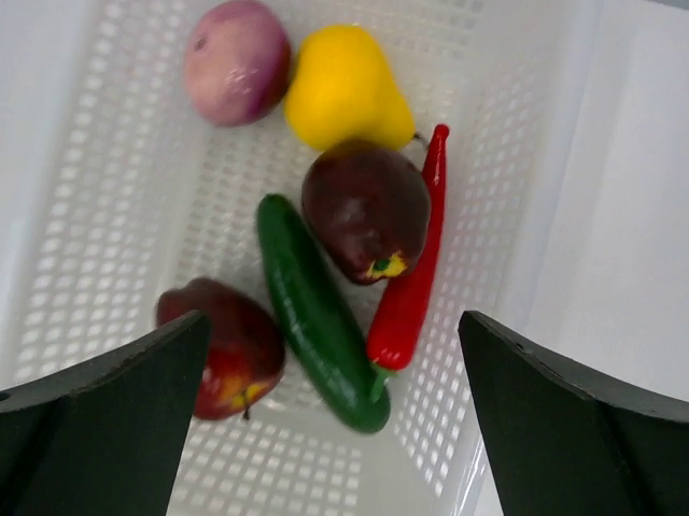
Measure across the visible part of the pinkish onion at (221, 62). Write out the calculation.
True size ≈ 6.6 cm
Opposite edges: (184, 62), (290, 62)
Apparent size = 290 - 184 = 106 px
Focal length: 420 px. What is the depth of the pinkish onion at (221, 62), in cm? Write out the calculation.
Depth = focal length * true size / apparent size = 420 * 6.6 / 106 = 26.2 cm
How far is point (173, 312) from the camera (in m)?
0.25
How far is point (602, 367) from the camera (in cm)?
30.2
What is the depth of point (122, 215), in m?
0.28
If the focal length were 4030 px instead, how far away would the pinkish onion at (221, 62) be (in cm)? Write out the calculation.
Depth = focal length * true size / apparent size = 4030 * 6.6 / 106 = 250.9 cm
